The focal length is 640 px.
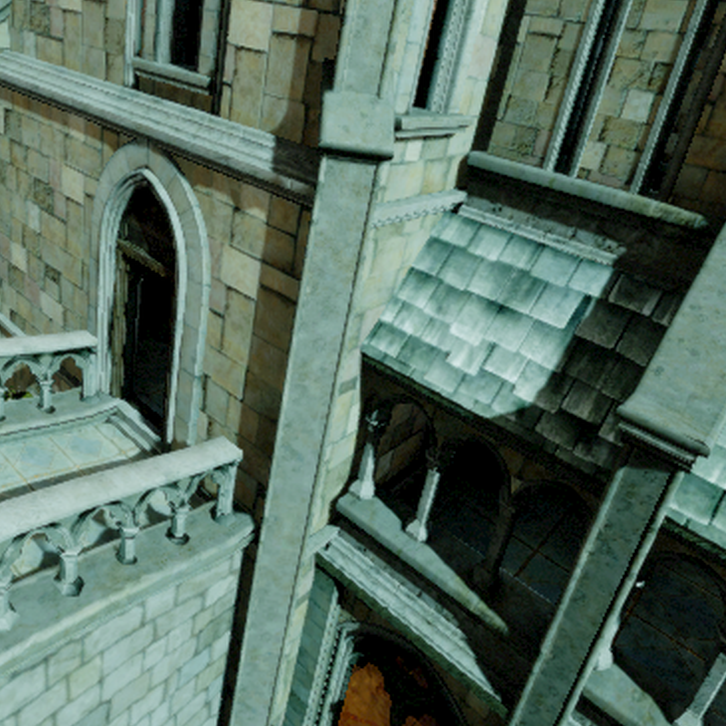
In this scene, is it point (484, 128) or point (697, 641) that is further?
point (697, 641)

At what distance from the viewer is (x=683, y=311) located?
6183mm

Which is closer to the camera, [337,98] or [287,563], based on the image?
[337,98]

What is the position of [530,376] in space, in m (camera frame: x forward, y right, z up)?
(7.08, 1.72, -0.10)

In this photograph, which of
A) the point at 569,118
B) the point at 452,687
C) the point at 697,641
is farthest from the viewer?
the point at 697,641

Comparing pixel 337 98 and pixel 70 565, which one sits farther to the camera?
pixel 70 565

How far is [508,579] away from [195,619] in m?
3.84

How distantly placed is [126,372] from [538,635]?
6.33 meters

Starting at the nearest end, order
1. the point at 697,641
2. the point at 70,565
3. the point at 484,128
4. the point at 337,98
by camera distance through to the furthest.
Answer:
the point at 337,98 → the point at 70,565 → the point at 484,128 → the point at 697,641

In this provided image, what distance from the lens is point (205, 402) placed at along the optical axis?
26.5 feet

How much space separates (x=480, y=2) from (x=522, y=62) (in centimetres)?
89

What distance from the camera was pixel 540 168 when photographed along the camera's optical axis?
7438 mm

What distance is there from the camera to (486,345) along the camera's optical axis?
7.35m

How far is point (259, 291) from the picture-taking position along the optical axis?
6.90 meters

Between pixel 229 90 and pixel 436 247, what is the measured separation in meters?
3.14

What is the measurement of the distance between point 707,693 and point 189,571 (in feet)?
17.2

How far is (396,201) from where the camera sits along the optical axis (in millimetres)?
6967

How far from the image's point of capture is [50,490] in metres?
5.71

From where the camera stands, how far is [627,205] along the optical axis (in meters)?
6.87

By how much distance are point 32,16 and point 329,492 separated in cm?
822

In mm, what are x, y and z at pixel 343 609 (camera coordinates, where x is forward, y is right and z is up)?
(9804, -364, -3491)

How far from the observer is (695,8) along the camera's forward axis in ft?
19.9

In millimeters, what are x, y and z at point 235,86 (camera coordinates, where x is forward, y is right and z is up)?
(6513, -1399, 3030)
